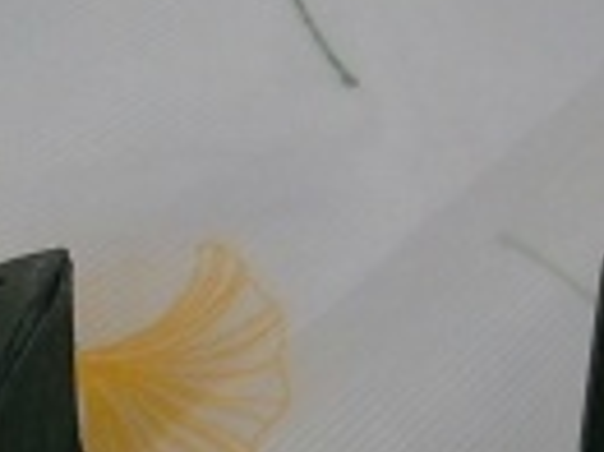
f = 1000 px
what depth is the surface at column 320, row 16 at
In cm, please.

18.8

Estimate how far from the lens the surface at column 491, row 431 is. In cm, please.

16.8

How far into the scene is the surface at column 408, row 154, counting from the camera (cm)?

18.3

What's the depth to the surface at column 325, row 422 (cm)?

16.0

Estimate the distance between the camera and the surface at column 509, row 431. In cm, please.

16.9

How far back from the lens is the surface at column 85, row 255 (cm)?

15.7

How far does the surface at column 39, row 145 sit from the surface at column 509, row 431 (cm)?

9.1

